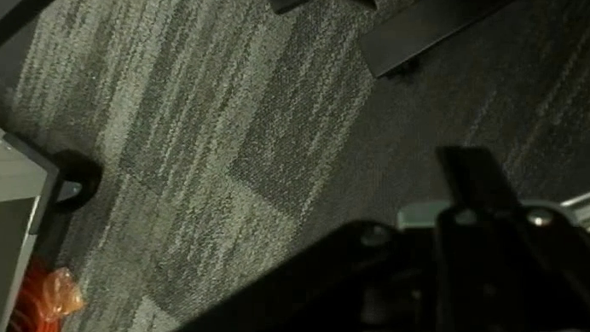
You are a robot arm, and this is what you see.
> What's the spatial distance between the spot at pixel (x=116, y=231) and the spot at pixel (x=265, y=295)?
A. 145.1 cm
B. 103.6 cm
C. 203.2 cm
A.
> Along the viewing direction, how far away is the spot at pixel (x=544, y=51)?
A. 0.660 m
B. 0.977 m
B.
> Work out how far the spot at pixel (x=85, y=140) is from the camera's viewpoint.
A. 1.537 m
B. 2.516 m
A.
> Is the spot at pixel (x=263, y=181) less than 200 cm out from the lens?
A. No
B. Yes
B.
